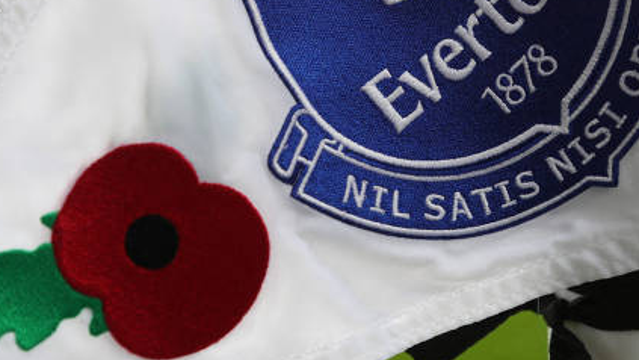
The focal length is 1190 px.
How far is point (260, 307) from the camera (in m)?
0.357
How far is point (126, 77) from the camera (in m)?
0.347
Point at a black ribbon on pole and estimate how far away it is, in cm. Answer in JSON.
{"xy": [603, 313], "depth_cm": 39.3}
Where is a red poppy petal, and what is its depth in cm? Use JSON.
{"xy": [194, 266], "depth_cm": 34.8}
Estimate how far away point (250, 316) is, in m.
0.355
